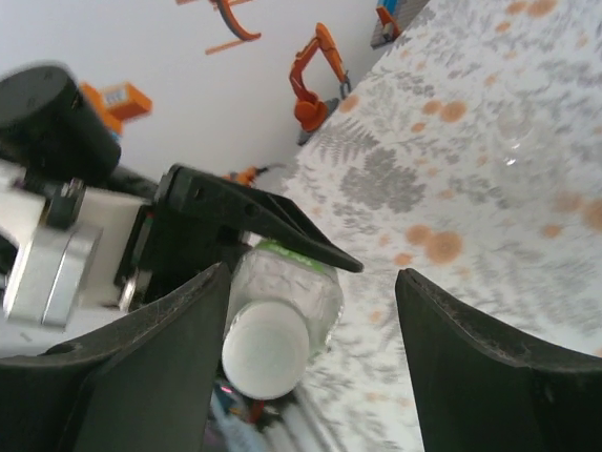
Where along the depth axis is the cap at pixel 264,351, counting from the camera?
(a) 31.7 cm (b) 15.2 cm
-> (b) 15.2 cm
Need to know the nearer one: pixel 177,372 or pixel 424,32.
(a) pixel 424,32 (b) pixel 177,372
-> (b) pixel 177,372
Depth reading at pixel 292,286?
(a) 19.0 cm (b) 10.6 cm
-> (a) 19.0 cm
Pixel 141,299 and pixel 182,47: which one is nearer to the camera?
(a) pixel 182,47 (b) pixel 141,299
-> (b) pixel 141,299
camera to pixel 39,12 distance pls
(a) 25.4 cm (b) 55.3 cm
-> (b) 55.3 cm
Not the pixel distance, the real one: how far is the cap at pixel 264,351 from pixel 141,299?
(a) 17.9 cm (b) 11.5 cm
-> (b) 11.5 cm
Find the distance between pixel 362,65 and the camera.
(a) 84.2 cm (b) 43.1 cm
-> (a) 84.2 cm
